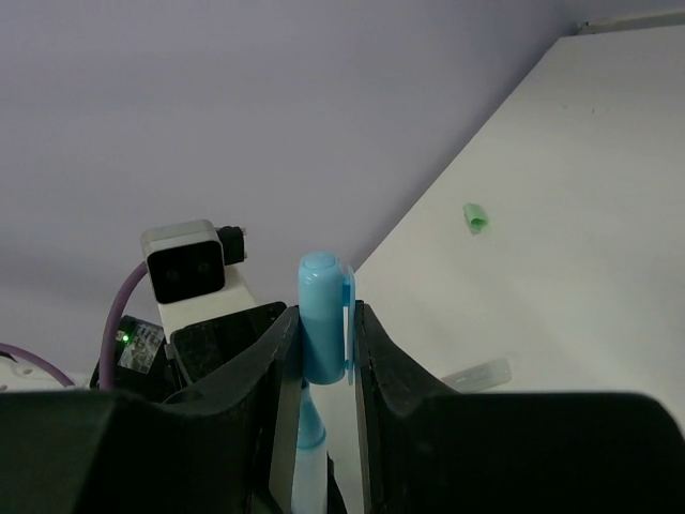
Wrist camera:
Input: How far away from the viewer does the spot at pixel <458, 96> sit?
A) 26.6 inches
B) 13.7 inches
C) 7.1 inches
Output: A
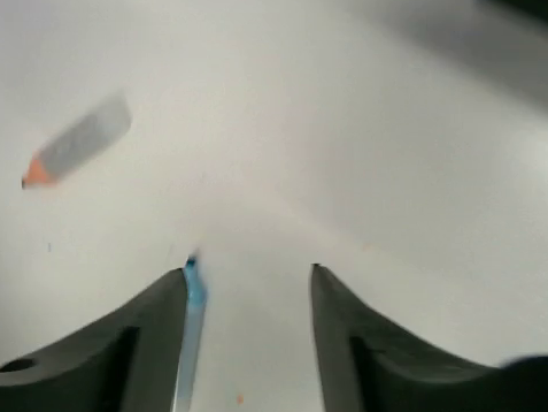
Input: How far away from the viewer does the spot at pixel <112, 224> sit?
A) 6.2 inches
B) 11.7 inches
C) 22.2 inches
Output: B
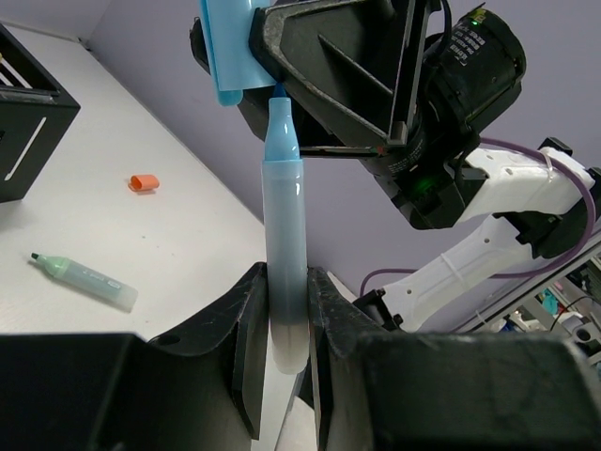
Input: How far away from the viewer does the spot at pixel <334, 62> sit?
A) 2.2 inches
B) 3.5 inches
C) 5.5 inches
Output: C
